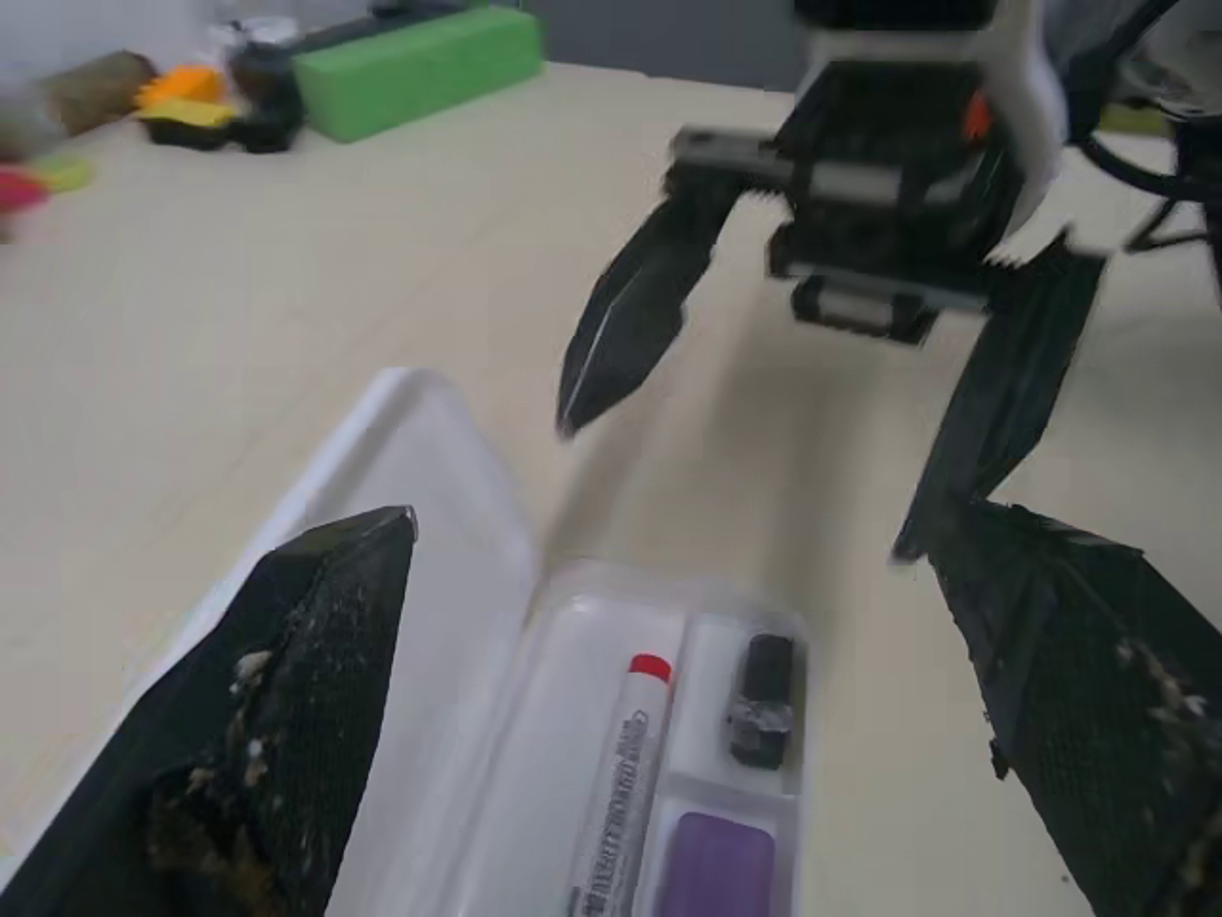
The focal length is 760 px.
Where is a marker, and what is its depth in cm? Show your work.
Position in the image: (604, 870)
Edge pixels: (595, 783), (652, 794)
Apparent size = √((652 - 595)² + (794 - 783)²) = 58 px
Physical size ≈ 1.6 cm
Distance from the camera = focal length × physical size / apparent size = 760 × 1.6 / 58 = 21.0 cm
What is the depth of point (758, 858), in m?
0.196
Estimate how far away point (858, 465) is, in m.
0.302
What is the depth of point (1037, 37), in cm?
14.7
